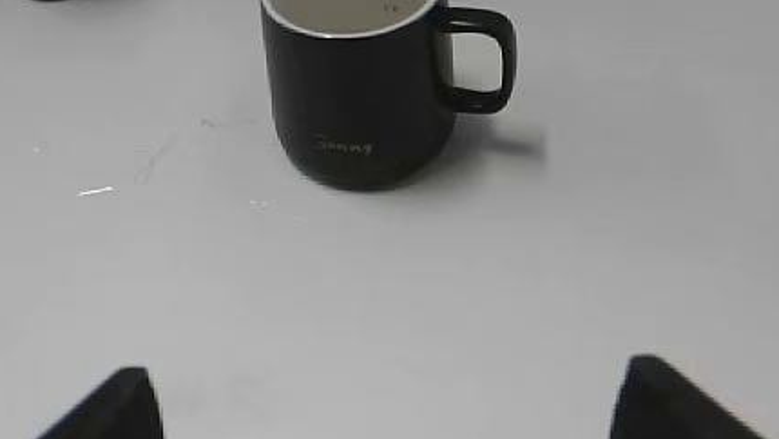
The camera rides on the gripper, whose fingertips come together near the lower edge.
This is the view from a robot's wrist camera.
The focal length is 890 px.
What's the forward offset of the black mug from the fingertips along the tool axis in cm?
27.3 cm

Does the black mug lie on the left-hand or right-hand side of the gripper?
left

